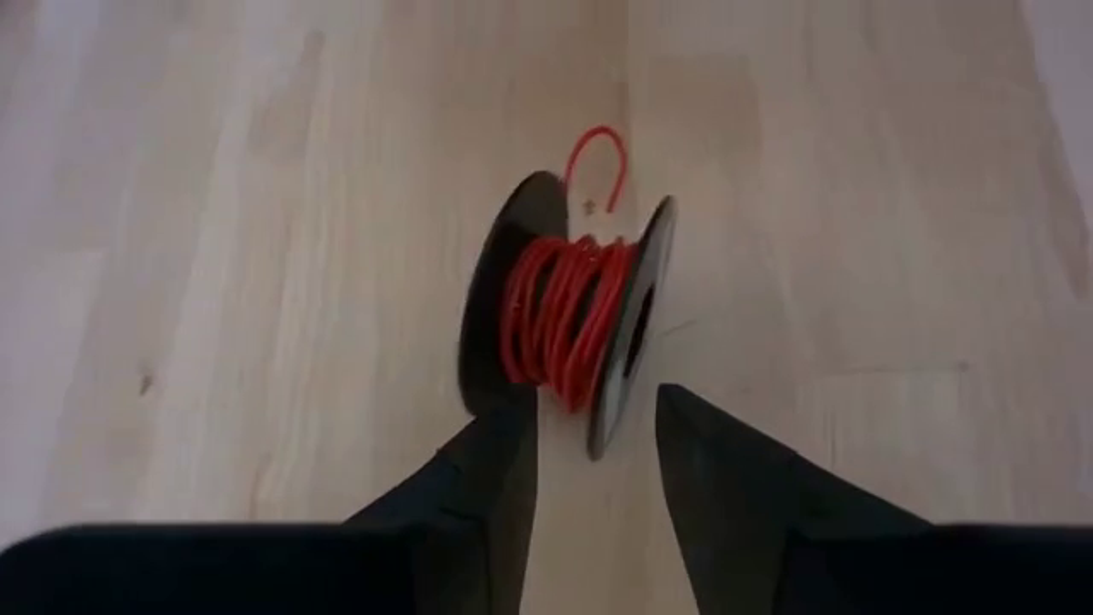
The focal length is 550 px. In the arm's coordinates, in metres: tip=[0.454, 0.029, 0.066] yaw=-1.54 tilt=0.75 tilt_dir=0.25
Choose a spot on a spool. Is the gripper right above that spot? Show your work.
Spool: at (572, 320)
Going straight down, the gripper lands at: (625, 451)
Offset right in the image ≈ -0.008 m
Offset up in the image ≈ 0.025 m
Image right, in the arm's axes = (cos(yaw), sin(yaw)) = (cos(-1.54), sin(-1.54)) = (0.031, -1.000)
Image up, in the arm's axes = (-sin(yaw), cos(yaw)) = (1.000, 0.031)
Move = offset right × image right + offset up × image up = -0.008 × (0.031, -1.000) + 0.025 × (1.000, 0.031) = (0.025, 0.009) m
Target = tip + move = (0.454, 0.029) + (0.025, 0.009) = (0.479, 0.038) m
Distance to move = √(0.025² + 0.009²) = 0.027 m
Lined up (within 0.02 m)? 0.027 ≥ 0.02, so no
